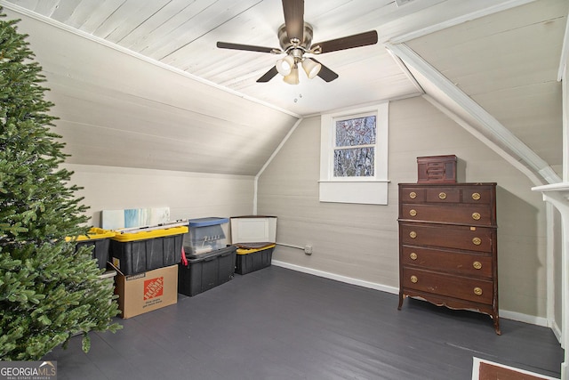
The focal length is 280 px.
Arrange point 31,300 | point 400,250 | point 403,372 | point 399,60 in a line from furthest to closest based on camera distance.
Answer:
point 400,250, point 399,60, point 403,372, point 31,300

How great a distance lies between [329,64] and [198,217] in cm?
279

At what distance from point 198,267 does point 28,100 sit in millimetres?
2374

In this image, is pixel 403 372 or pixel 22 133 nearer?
pixel 22 133

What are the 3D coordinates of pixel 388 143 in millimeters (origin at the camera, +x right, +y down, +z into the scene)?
(1331, -594, 3580)

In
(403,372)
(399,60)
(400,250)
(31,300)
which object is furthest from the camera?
(400,250)

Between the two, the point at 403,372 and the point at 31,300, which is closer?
the point at 31,300

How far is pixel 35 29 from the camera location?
1.91 m

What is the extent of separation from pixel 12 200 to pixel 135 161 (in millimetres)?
1957

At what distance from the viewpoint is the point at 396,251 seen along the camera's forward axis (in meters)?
3.47

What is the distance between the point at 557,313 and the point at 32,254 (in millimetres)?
3985

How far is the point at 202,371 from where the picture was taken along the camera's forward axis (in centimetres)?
192

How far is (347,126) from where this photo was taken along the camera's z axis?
4031mm

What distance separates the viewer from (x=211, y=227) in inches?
150

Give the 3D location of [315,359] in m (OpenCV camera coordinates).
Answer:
(0.23, 1.27, 2.10)

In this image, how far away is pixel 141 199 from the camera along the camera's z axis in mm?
3504

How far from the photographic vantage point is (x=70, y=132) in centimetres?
269

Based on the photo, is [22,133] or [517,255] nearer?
[22,133]

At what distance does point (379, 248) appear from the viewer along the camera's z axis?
11.8 ft

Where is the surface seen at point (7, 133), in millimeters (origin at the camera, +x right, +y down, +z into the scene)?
(-1434, -290, 1442)

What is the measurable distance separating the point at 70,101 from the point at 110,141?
58 centimetres

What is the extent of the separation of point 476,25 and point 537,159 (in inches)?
59.4

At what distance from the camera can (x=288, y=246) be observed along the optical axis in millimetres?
4520
